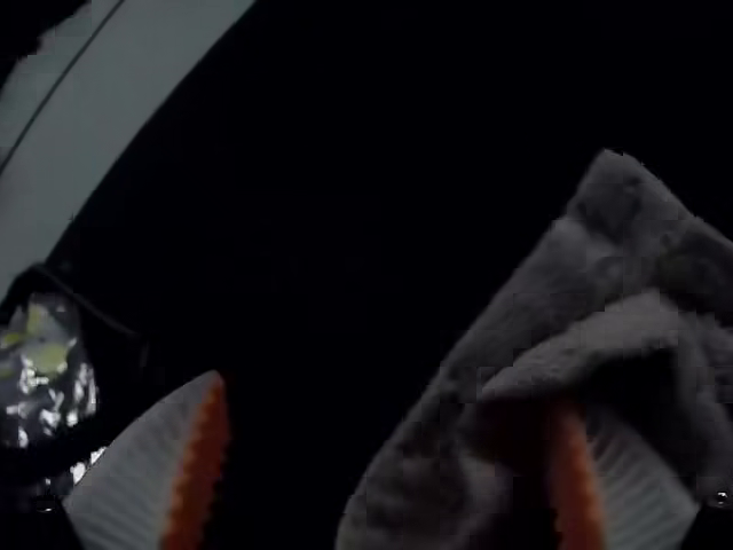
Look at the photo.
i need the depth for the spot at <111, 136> approx. 386 mm
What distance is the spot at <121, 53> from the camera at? approx. 431 mm
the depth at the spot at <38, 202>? approx. 435 mm
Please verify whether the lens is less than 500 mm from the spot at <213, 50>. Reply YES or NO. YES
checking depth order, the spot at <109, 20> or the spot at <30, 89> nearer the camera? the spot at <109, 20>
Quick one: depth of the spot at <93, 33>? approx. 495 mm
